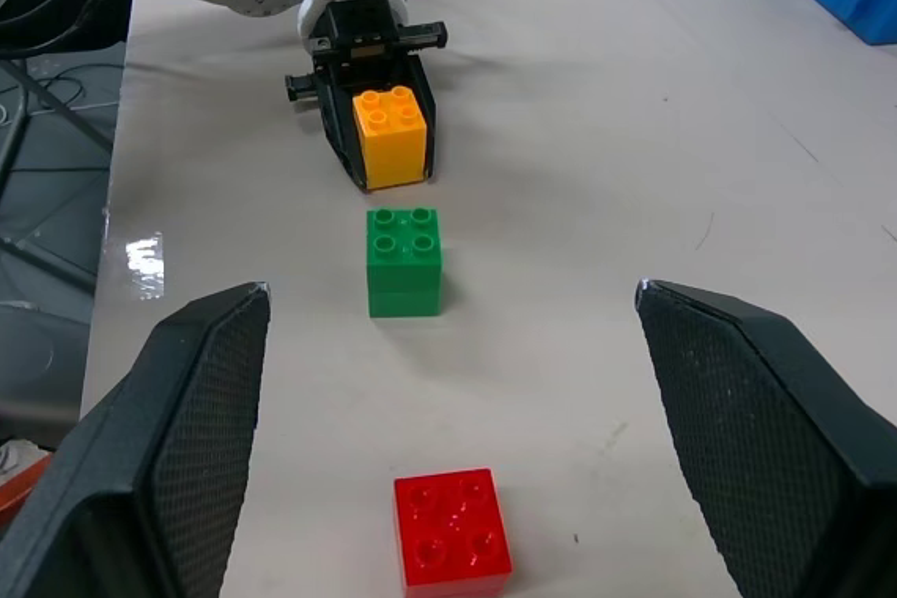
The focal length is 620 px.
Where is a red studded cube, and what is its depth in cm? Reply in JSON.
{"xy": [450, 527], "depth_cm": 17.0}
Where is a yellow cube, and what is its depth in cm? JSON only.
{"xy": [391, 118], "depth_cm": 28.7}
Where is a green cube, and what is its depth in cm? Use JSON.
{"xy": [405, 241], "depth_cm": 24.0}
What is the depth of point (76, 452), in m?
0.06
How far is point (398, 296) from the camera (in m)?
0.24
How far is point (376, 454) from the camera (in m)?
0.21
